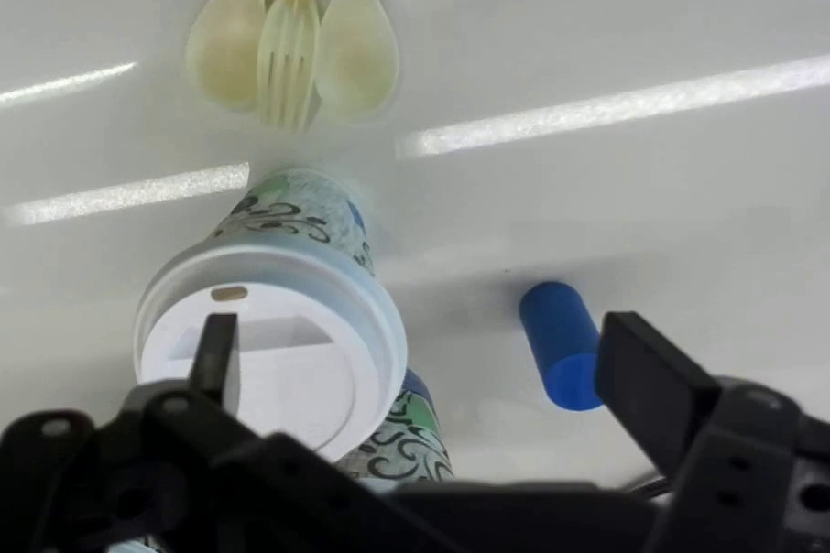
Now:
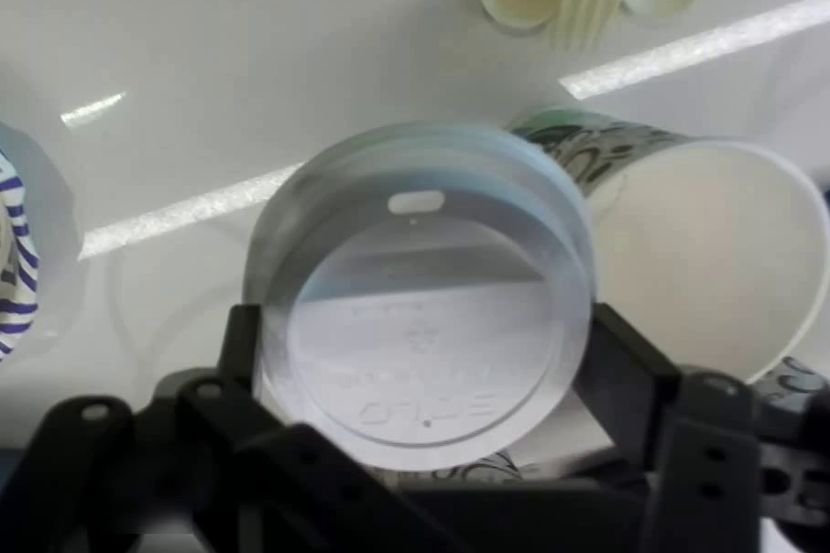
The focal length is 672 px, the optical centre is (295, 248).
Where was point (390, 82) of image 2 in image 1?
[125, 136]
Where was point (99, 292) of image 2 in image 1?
out of view
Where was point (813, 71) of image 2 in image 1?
[507, 179]
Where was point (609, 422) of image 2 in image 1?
on the gripper
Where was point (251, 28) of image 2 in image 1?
[0, 73]
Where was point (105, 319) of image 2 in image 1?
out of view
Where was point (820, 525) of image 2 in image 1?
on the gripper
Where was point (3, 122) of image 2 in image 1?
out of view
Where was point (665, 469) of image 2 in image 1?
on the gripper
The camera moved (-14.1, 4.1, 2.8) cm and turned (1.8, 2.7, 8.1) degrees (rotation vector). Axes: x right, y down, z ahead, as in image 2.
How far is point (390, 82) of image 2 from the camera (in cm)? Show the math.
In image 1: (125, 136)
Lens distortion: small
With the camera's turn undone = (125, 136) rotated by (-1.8, -2.7, -8.1) degrees = (79, 184)
Disparity in x = 79 - 390 = -311 px
Pixels from centre = 79 - 295 = -216 px
Depth = (focal length · move right - pixels from centre · move ahead) / disparity = (672 · (-14.1) - (-216) · 2.8) / (-311) = (-9475.2 - (-604.8)) / (-311) = -8870.4 / (-311) = 28.5 cm
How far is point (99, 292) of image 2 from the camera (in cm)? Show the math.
In image 1: out of view, so can't triangulate
Depth by eye ≈ 32.6 cm
